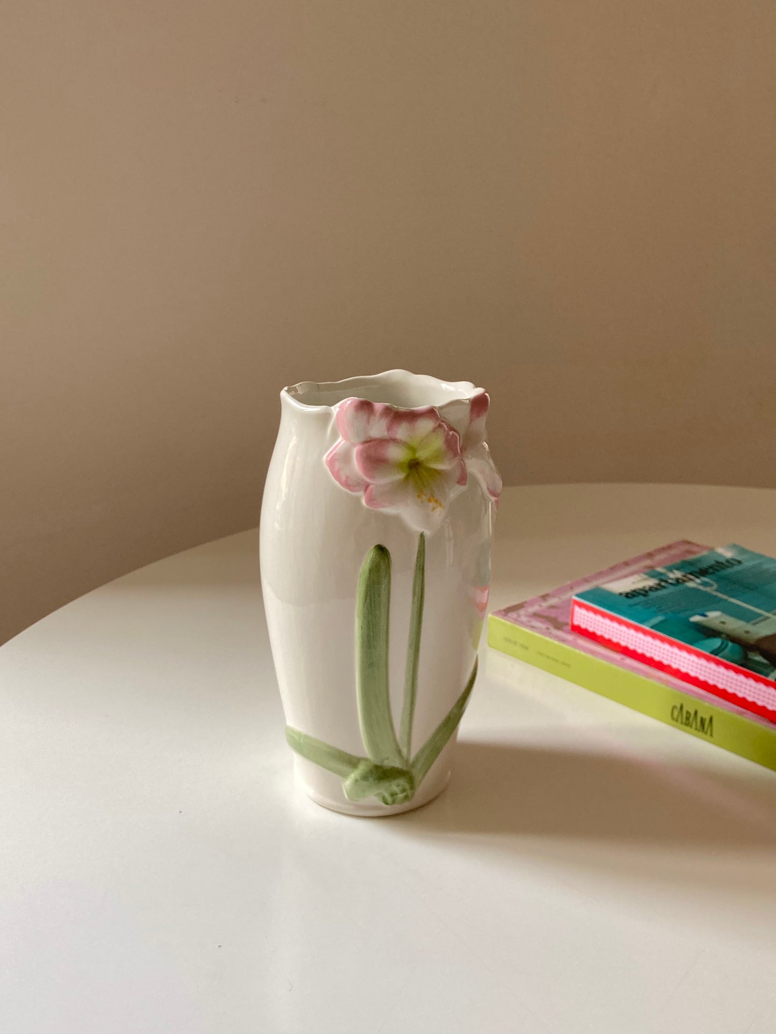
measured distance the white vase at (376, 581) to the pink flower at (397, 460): 2.3 inches
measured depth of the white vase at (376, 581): 31.3 inches
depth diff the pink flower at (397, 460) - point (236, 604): -12.5 inches
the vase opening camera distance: 34.4 inches
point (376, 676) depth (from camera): 31.9 inches
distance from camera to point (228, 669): 39.8 inches
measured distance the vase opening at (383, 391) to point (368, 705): 6.7 inches
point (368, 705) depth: 32.1 inches
